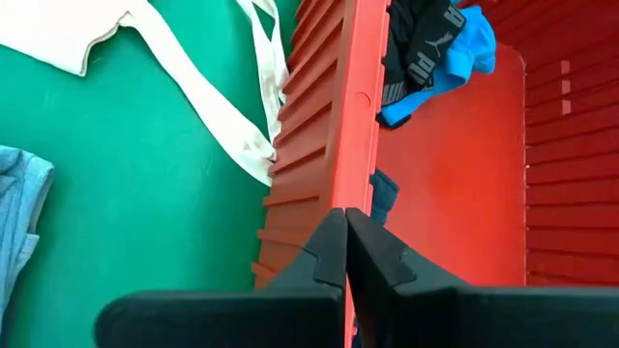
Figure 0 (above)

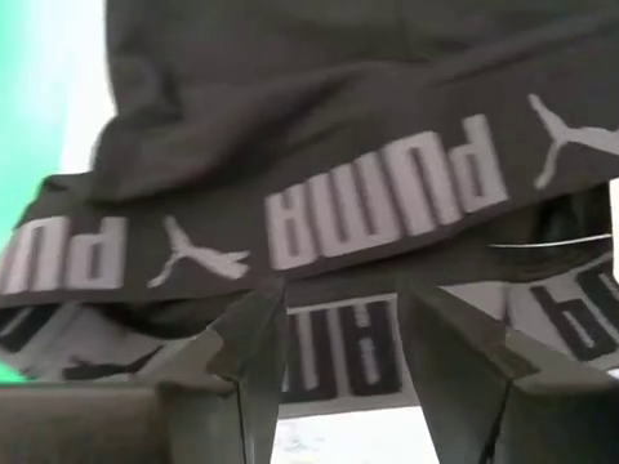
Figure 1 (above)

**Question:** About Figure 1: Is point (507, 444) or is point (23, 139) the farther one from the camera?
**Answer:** point (23, 139)

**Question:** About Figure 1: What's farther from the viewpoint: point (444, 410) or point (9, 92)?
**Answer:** point (9, 92)

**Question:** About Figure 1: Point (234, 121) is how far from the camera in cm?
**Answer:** 13.8

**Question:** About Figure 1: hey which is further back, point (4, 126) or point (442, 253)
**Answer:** point (4, 126)

